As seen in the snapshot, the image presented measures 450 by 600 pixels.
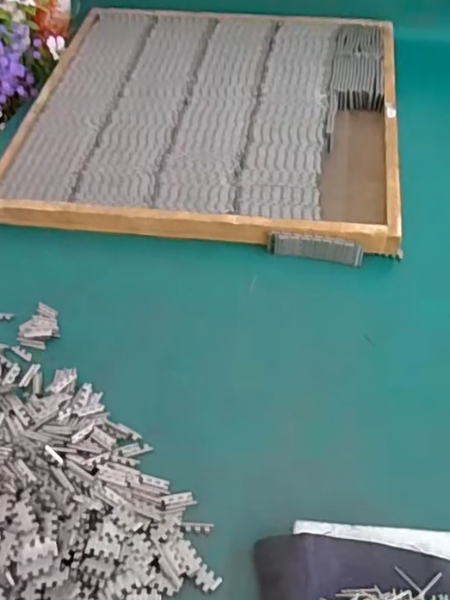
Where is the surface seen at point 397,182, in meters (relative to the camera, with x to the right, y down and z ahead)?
(0.165, -0.111, 0.562)

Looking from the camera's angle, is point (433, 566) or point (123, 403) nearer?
point (433, 566)

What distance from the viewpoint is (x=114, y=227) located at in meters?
0.55

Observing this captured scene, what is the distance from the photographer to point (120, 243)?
0.56 meters

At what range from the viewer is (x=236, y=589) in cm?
36.0

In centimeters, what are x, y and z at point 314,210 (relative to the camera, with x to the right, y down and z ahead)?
(8.2, -8.2, 54.1)

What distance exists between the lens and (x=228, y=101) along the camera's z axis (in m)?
0.66

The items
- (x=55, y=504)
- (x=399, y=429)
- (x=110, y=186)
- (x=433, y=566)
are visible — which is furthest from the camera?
(x=110, y=186)

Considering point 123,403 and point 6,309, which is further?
point 6,309

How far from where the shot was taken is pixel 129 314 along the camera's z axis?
50.6 centimetres

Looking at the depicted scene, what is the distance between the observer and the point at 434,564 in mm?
351

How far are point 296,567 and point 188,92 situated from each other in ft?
1.70

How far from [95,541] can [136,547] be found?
2.7 cm

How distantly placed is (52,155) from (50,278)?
0.480 ft

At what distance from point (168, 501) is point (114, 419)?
78 mm

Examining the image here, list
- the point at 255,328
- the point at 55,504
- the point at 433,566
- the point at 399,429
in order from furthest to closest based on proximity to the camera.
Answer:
1. the point at 255,328
2. the point at 399,429
3. the point at 55,504
4. the point at 433,566

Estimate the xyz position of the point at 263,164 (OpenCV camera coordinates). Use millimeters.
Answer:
(39, -134, 589)

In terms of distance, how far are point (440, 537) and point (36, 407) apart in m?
0.30

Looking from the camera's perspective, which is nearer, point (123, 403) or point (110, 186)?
point (123, 403)

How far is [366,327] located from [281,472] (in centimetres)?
15.0

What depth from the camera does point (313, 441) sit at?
43.1 centimetres

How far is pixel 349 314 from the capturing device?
0.50m

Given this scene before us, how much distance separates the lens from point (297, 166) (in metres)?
0.58
